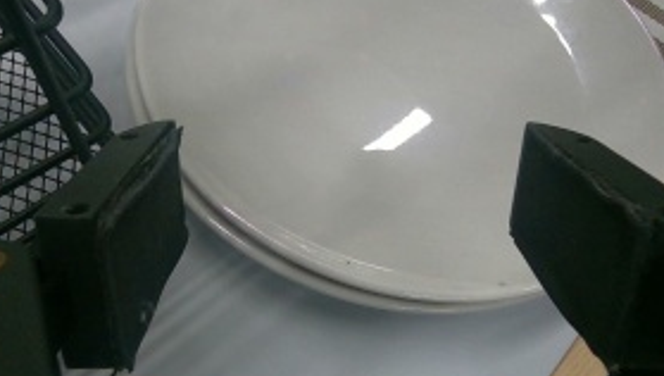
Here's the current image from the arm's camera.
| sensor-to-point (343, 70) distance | 20.6 cm |
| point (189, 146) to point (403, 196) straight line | 7.6 cm |
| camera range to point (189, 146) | 16.6 cm |
